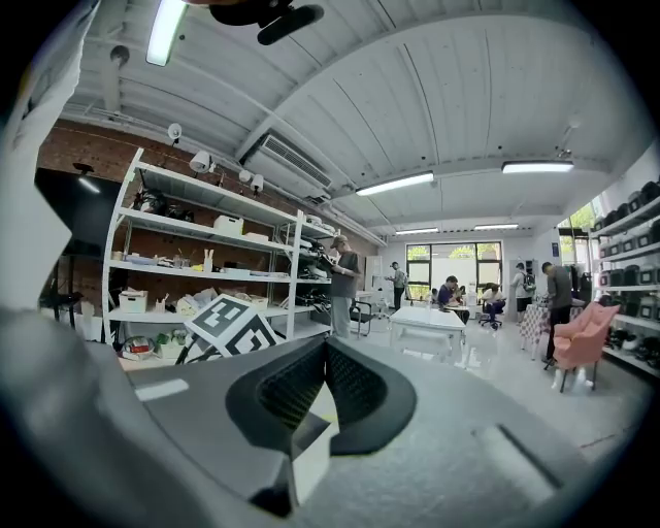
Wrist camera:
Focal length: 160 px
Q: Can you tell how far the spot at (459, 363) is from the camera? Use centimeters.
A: 146 cm
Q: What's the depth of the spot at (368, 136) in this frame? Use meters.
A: 1.65 m
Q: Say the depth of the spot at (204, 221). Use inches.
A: 65 in
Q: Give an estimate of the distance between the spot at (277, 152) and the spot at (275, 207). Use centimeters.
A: 99 cm
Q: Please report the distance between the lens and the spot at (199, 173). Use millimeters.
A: 1606 mm
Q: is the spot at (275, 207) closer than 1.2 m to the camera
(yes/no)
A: No
